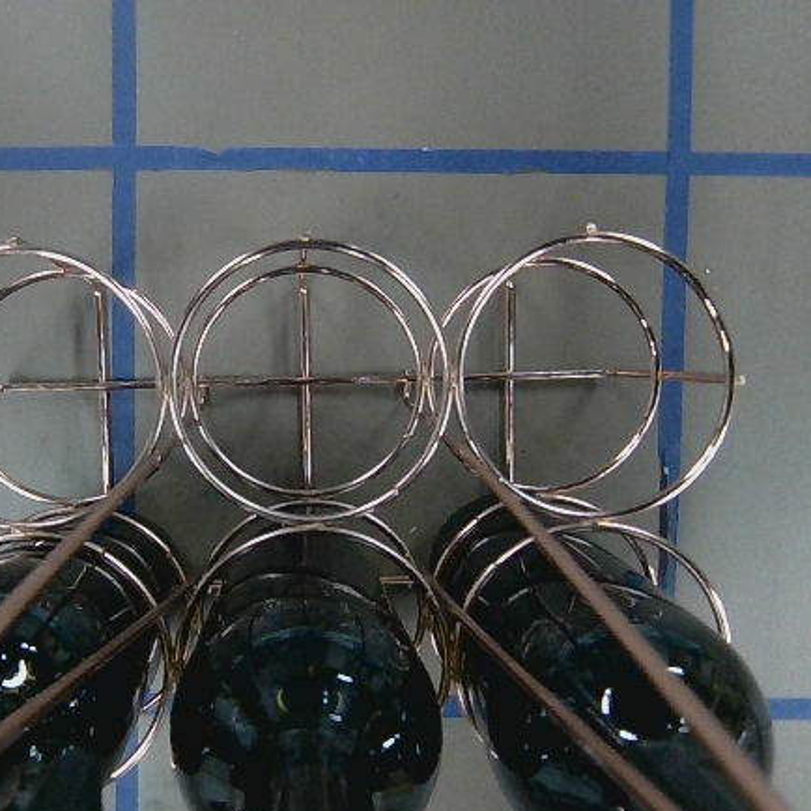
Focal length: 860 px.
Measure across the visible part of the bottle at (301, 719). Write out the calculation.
Actual span ≈ 6.9 cm
Opposite edges: (180, 784), (417, 657)
Apparent span = √((417 − 180)² + (784 − 657)²) = 269 px
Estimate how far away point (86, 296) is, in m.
0.370
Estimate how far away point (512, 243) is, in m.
0.369
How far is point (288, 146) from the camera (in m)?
0.366
